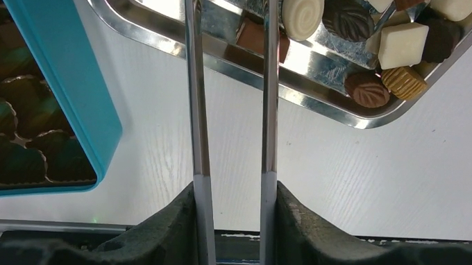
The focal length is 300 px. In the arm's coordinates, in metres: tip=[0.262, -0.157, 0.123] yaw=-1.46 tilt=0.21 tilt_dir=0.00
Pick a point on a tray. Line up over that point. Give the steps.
Tray: at (138, 5)
Where the gripper would land: (233, 82)
Error right in the picture ≈ -0.062 m
Error up in the picture ≈ 0.058 m
Picture right, in the arm's axes = (cos(yaw), sin(yaw)) = (cos(-1.46), sin(-1.46)) = (0.111, -0.994)
Picture up, in the arm's axes = (-sin(yaw), cos(yaw)) = (0.994, 0.111)
Move = error right × picture right + error up × picture up = -0.062 × (0.111, -0.994) + 0.058 × (0.994, 0.111) = (0.051, 0.068) m
Goal = tip + move = (0.262, -0.157) + (0.051, 0.068) = (0.313, -0.089) m
Length of the move = √(0.051² + 0.068²) = 0.085 m
Lined up before the move (within 0.02 m)? 0.085 ≥ 0.02, so no
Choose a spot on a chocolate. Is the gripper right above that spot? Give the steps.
Chocolate: at (348, 22)
Where the gripper would land: (233, 82)
Error right in the picture ≈ 0.076 m
Error up in the picture ≈ 0.051 m
Picture right, in the arm's axes = (cos(yaw), sin(yaw)) = (cos(-1.46), sin(-1.46)) = (0.111, -0.994)
Picture up, in the arm's axes = (-sin(yaw), cos(yaw)) = (0.994, 0.111)
Move = error right × picture right + error up × picture up = 0.076 × (0.111, -0.994) + 0.051 × (0.994, 0.111) = (0.059, -0.070) m
Goal = tip + move = (0.262, -0.157) + (0.059, -0.070) = (0.321, -0.227) m
Length of the move = √(0.059² + (-0.070)²) = 0.092 m
Lined up (within 0.02 m)? 0.092 ≥ 0.02, so no
